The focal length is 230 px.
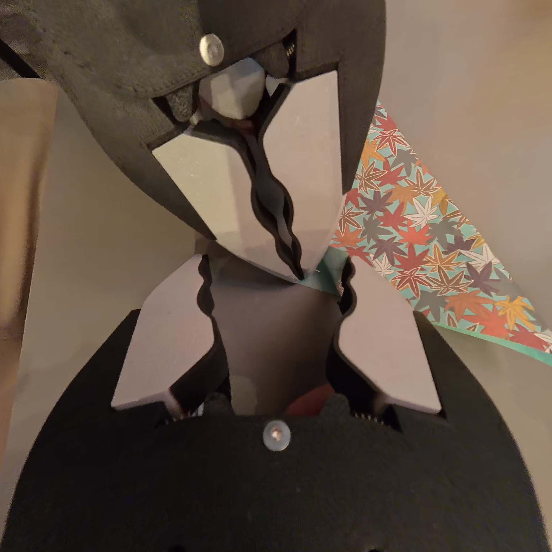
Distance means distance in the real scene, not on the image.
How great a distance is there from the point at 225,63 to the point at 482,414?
11.1 cm

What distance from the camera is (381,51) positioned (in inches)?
2.58

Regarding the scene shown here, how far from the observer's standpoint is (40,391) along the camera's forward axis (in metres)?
0.134

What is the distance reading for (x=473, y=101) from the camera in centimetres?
15.7

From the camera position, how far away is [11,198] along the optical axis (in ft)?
0.581

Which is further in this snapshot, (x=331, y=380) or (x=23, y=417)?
(x=23, y=417)

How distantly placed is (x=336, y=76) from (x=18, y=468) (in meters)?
0.238

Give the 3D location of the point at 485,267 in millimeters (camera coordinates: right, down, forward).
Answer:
(115, -5, 127)

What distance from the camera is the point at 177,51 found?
0.059 m

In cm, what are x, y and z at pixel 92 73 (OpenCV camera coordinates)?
(-4.8, -5.3, 6.0)

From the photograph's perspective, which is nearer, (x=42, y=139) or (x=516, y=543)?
(x=516, y=543)

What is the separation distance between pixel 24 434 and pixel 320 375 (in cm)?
17.1

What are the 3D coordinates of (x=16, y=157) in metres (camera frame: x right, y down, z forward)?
(-0.202, -0.092, 0.180)

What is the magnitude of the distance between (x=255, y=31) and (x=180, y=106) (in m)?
0.028

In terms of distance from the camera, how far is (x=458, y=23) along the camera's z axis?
16.7 centimetres

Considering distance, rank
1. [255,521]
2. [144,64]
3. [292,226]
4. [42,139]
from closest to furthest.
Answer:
[255,521], [144,64], [292,226], [42,139]

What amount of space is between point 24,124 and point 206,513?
290 mm

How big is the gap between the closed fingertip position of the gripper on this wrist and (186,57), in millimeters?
98

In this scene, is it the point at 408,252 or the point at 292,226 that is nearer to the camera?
the point at 292,226

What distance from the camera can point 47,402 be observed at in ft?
0.438

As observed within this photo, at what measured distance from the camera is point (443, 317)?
0.416ft

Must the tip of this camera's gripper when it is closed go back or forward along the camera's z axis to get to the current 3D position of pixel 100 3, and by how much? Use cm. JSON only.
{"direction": "back", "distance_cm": 9.1}

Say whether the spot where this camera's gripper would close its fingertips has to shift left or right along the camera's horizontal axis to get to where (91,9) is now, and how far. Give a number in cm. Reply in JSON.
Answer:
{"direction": "left", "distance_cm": 4.2}

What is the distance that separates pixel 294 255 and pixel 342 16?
0.280ft

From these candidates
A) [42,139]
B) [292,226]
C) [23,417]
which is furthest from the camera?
[42,139]

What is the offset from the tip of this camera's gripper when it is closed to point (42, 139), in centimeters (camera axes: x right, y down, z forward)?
(-18.7, -9.9, 4.2)

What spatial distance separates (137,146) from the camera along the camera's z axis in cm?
7.5
